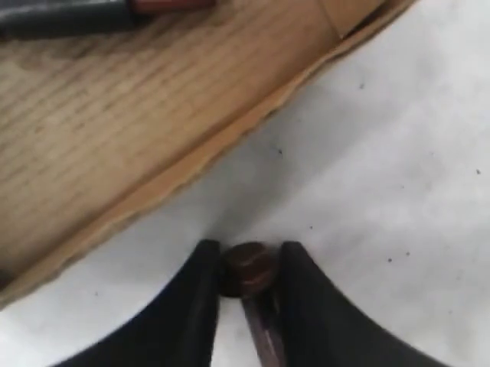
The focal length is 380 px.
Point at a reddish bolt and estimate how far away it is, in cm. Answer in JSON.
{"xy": [246, 269], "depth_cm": 10.9}
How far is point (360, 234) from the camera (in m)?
0.12
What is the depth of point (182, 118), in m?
0.12
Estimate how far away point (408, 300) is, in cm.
12.7
